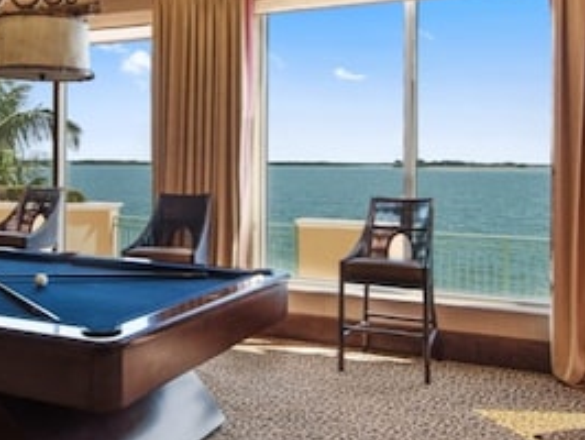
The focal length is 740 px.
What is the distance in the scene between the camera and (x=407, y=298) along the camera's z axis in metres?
5.12

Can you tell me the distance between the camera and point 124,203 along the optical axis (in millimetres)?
6864

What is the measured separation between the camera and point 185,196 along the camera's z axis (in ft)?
16.7

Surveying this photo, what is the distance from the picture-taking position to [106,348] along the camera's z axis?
6.71ft

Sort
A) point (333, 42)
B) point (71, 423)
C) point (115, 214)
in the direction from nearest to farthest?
point (71, 423) → point (115, 214) → point (333, 42)

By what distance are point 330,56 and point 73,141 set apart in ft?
14.4

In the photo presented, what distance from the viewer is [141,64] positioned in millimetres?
6288

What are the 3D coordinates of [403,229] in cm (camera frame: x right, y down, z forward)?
(67, 5, 465)

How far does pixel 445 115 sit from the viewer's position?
4.96 metres

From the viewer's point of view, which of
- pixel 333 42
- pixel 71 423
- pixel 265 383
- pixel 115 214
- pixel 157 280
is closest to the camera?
pixel 71 423

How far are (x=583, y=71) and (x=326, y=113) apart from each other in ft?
15.1

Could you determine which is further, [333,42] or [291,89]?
[333,42]

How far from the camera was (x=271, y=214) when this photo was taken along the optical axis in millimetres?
5490

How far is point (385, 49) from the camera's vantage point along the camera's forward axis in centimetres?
519

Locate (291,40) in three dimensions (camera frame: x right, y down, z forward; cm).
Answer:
(-2, -142, 572)

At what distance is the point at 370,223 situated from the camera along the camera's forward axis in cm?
477

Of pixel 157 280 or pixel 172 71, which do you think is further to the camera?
pixel 172 71

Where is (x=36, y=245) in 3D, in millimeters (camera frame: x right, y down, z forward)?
(-1857, 178, 5228)

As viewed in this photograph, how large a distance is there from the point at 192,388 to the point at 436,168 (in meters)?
2.41

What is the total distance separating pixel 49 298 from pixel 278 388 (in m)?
1.66

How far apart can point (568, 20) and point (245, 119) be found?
6.94ft

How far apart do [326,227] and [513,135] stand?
1.83m
